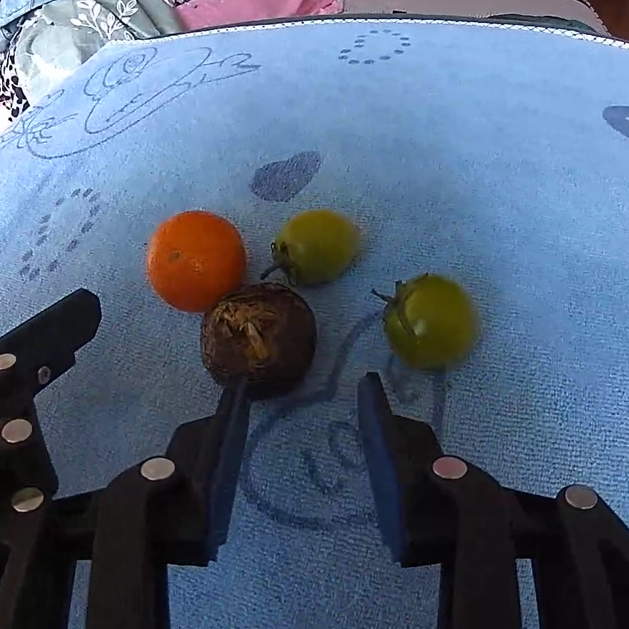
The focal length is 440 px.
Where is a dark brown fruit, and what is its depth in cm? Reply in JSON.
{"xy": [259, 343], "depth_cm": 12.3}
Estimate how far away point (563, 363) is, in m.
0.13
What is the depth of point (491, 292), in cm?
15.2
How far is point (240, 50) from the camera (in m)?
0.33
